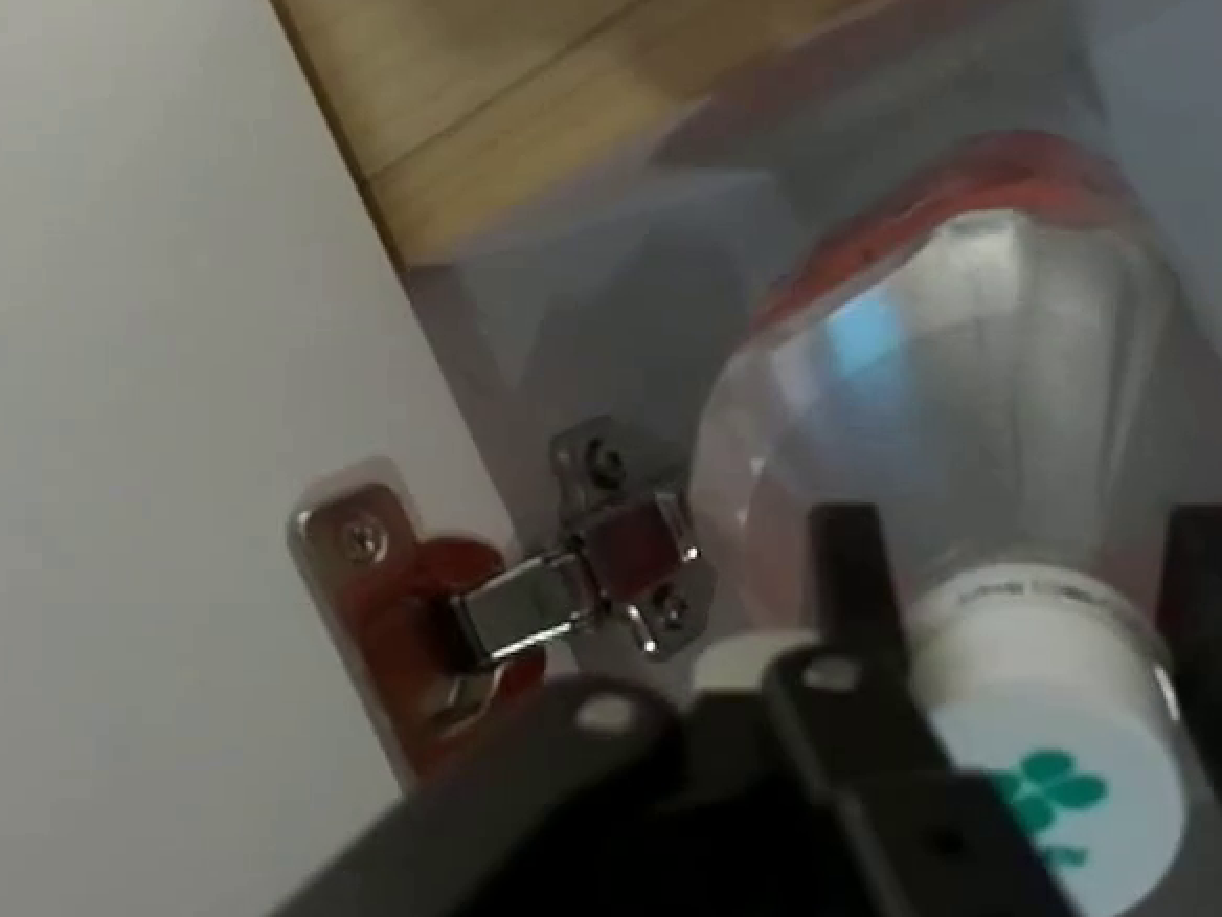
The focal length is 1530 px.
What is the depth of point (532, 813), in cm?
10.6
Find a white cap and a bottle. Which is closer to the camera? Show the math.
White cap: at (1038, 664), depth ≈ 15.6 cm
Bottle: at (971, 382), depth ≈ 20.1 cm
Comparison: 15.6 < 20.1
Answer: white cap
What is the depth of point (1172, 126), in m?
0.462
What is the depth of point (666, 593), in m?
0.298
